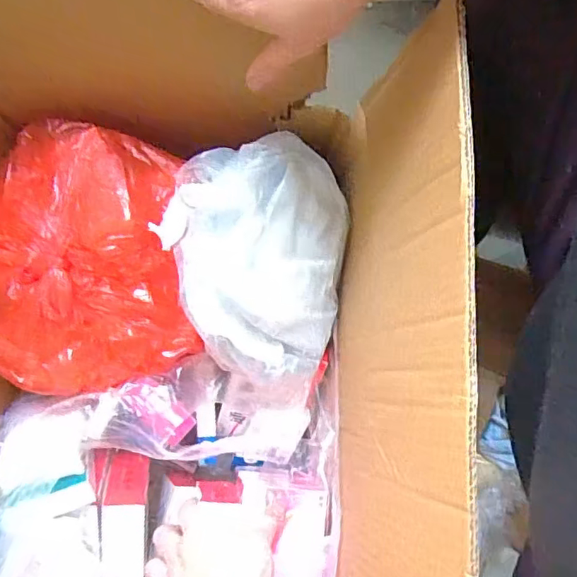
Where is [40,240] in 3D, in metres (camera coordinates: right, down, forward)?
(-0.234, -0.045, 0.513)

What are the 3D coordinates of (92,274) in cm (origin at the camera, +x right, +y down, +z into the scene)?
(-18.6, -1.4, 51.5)

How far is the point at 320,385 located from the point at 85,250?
279 millimetres

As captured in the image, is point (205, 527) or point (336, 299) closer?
point (205, 527)

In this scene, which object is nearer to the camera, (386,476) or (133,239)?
(386,476)

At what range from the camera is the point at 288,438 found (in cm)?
59.5

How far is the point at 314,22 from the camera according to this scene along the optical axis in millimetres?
364

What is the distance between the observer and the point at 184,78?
0.550m

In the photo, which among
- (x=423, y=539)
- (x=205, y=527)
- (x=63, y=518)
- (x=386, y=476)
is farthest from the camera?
(x=63, y=518)

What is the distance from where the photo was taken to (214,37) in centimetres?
49.9

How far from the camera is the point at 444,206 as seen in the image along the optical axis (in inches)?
13.91

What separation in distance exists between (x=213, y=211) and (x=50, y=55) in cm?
24.6

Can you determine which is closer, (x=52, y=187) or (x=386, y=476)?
(x=386, y=476)

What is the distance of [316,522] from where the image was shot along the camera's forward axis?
1.670 ft

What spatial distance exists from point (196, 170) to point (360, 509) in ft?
1.064

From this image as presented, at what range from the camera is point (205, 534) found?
1.541 ft

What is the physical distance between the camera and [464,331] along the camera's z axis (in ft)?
1.050

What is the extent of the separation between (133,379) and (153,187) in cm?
19.0

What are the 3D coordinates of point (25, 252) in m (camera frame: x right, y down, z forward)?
(-0.249, -0.034, 0.514)

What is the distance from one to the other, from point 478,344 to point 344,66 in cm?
31.6

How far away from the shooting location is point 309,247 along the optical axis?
0.518 metres

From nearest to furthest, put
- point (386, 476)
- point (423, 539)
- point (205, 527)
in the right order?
point (423, 539)
point (386, 476)
point (205, 527)

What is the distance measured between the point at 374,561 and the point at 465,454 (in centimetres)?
14.0
